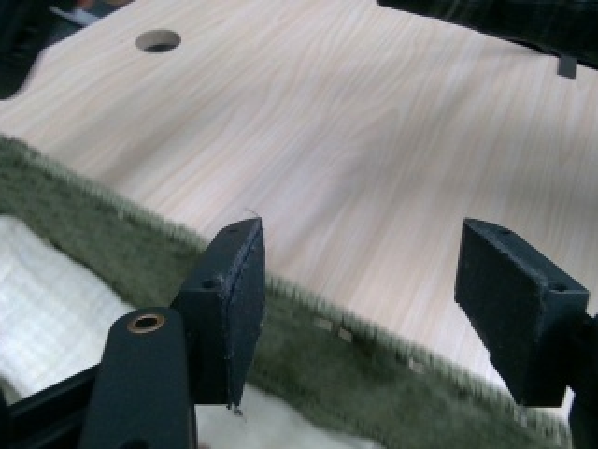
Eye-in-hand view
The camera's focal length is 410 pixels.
[request] Need the farther of pixel (395, 343) and pixel (290, 395) from the camera.
[reply] pixel (290, 395)
[request] How far away from the viewer does pixel (4, 358) sit? Round it. Spell it out.
[reply] twenty-five centimetres
[request] Let me know how far beyond pixel (305, 202) pixel (197, 43) sits along the viewing direction. Round it. Spell it out.
[reply] thirteen centimetres
